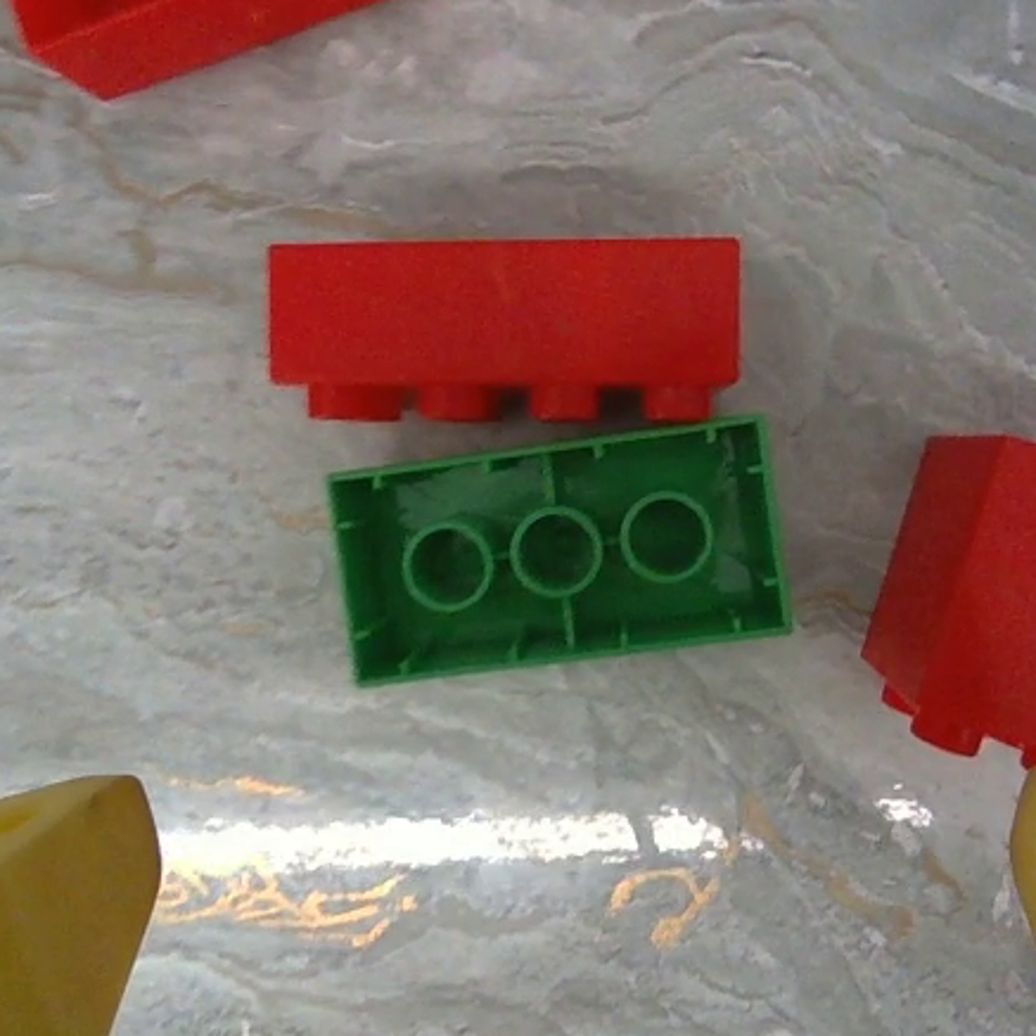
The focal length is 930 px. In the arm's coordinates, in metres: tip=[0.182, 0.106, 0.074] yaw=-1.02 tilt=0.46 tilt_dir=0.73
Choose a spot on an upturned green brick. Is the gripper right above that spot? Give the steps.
Upturned green brick: at (558, 551)
Where the gripper would land: (617, 685)
Gap right in the image ~ -0.008 m
Gap up in the image ~ 0.024 m
Image right, in the arm's axes = (cos(yaw), sin(yaw)) = (cos(-1.02), sin(-1.02)) = (0.523, -0.852)
Image up, in the arm's axes = (-sin(yaw), cos(yaw)) = (0.852, 0.523)
Move = gap right * image right + gap up * image up = -0.008 * (0.523, -0.852) + 0.024 * (0.852, 0.523) = (0.016, 0.019) m
Target = tip + move = (0.182, 0.106) + (0.016, 0.019) = (0.198, 0.125) m
Distance to move = sqrt(0.016**2 + 0.019**2) = 0.025 m
Lined up (within 0.02 m)? 0.025 >= 0.02, so no
